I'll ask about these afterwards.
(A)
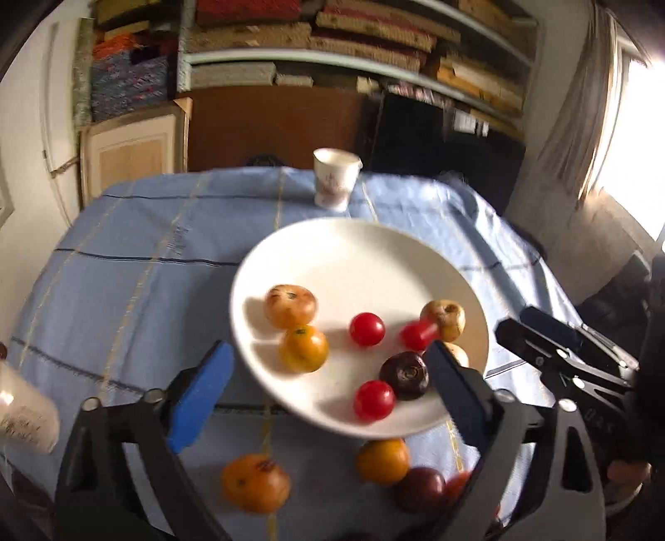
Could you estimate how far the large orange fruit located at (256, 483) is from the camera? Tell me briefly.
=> Somewhere near 109 mm.
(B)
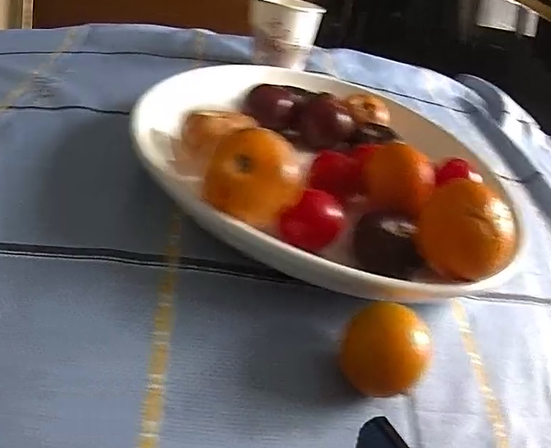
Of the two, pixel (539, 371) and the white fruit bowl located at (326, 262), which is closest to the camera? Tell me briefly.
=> Looks like the white fruit bowl located at (326, 262).
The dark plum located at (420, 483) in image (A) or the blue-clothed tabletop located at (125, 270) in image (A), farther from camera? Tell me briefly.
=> Farther: the blue-clothed tabletop
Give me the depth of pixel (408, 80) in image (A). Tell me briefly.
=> Somewhere near 951 mm.
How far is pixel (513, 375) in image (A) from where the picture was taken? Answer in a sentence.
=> The camera is 224 mm from pixel (513, 375) in image (A).
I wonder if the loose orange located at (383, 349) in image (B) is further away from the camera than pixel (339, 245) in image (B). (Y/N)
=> N
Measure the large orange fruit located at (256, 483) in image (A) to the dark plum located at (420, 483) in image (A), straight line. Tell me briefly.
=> Roughly 107 mm in a straight line.
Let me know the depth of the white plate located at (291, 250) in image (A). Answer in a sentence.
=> It's about 282 mm away.
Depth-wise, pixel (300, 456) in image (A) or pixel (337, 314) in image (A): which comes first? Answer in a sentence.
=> Pixel (300, 456) in image (A) is the nearer one.
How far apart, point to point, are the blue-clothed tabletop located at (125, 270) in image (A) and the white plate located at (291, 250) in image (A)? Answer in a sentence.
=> My estimate is 217 mm.
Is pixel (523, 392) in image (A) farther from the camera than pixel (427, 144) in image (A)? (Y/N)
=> N
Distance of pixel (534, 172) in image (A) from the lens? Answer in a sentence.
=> Its depth is about 1093 mm.
